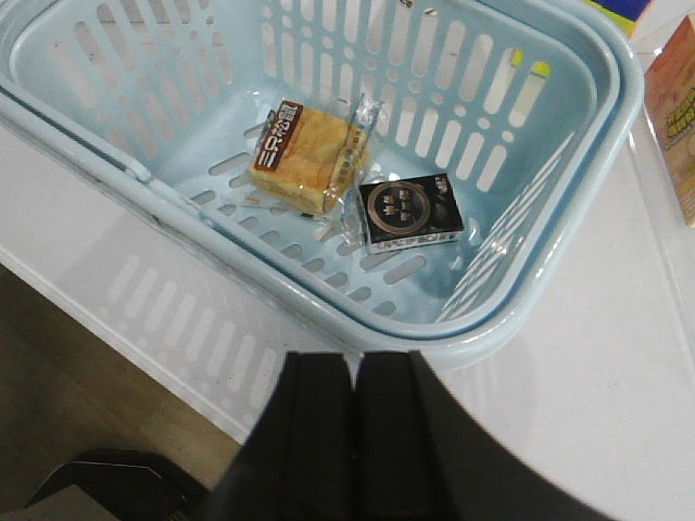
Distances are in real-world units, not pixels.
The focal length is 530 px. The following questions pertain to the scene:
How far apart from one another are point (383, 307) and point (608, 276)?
0.18 metres

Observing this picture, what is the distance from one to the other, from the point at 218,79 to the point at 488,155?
0.763 ft

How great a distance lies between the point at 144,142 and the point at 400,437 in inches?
15.15

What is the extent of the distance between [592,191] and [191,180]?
317 mm

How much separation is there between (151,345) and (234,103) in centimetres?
22.2

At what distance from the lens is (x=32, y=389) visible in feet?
3.51

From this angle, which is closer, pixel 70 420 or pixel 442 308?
pixel 442 308

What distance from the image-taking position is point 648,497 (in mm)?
359

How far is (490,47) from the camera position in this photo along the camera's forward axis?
1.076 feet

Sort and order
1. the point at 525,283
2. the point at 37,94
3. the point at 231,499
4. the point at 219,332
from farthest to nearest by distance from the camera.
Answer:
the point at 219,332 > the point at 37,94 > the point at 525,283 > the point at 231,499

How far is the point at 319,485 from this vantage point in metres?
0.07

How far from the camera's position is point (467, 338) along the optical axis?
8.31 inches

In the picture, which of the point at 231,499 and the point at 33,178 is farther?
the point at 33,178

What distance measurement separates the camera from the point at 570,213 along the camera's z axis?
0.24 metres

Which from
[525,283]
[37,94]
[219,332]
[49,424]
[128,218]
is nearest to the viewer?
[525,283]

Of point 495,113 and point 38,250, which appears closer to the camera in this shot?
point 495,113

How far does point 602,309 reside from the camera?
0.41 metres

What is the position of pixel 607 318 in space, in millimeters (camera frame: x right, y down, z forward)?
(202, 54, 413)

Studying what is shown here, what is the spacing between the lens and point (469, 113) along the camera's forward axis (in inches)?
14.80

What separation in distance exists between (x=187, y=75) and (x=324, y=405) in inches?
15.14

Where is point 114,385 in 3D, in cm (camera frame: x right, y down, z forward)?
(-45.8, 27.5, 107.5)

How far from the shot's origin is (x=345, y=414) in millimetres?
91

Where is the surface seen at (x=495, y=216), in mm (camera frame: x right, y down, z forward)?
(118, -25, 418)
